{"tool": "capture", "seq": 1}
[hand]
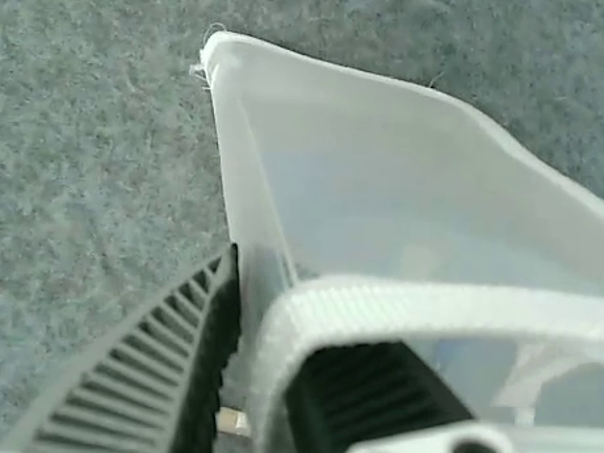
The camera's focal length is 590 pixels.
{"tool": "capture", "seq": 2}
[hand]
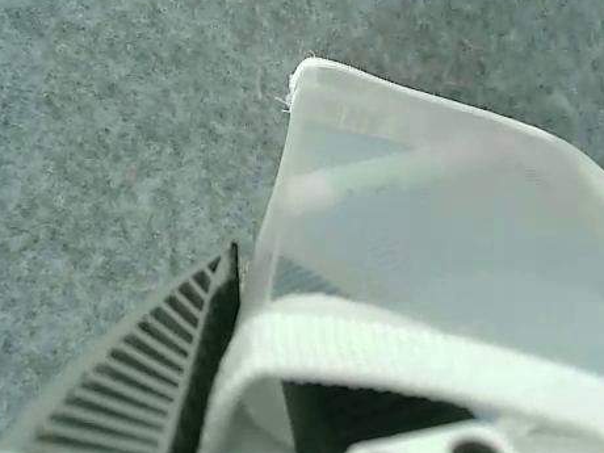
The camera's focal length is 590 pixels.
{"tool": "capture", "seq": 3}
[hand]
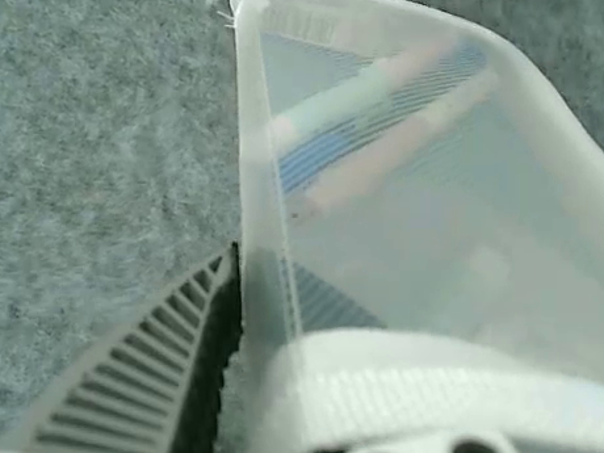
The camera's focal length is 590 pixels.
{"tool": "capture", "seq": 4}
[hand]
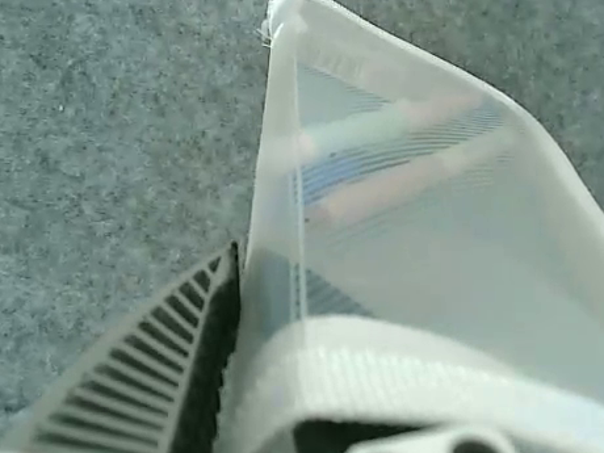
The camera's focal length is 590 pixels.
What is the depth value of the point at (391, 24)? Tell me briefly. Maybe 26.6 cm.
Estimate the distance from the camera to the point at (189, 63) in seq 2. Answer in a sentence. The point at (189, 63) in seq 2 sits about 25.3 cm away.
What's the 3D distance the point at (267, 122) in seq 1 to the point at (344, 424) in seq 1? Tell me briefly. About 20.0 cm, straight-line.
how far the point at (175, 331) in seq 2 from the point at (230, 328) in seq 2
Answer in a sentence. That's roughly 1.7 cm.
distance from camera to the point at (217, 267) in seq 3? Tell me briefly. Depth: 12.7 cm.
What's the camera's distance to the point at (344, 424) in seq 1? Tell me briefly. 8.7 cm.
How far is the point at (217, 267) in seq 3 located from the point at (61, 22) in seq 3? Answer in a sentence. My estimate is 15.7 cm.
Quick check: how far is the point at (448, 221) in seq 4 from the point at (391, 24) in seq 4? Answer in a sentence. I get 9.3 cm.
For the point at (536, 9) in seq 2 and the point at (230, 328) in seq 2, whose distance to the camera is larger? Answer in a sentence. The point at (536, 9) in seq 2, it's more distant.
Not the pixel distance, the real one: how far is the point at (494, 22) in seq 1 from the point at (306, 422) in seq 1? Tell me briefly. About 29.6 cm.
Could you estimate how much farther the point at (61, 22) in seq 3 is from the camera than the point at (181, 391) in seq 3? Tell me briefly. 13.9 cm.
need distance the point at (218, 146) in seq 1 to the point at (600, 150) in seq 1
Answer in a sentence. That's roughly 22.7 cm.
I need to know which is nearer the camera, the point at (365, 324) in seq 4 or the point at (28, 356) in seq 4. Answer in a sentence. The point at (365, 324) in seq 4 sits closer.
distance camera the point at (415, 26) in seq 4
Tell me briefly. Around 27.0 cm.
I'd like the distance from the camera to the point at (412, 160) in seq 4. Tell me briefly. 26.9 cm or so.
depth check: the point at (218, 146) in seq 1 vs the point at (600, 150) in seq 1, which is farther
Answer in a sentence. The point at (600, 150) in seq 1 is further away.
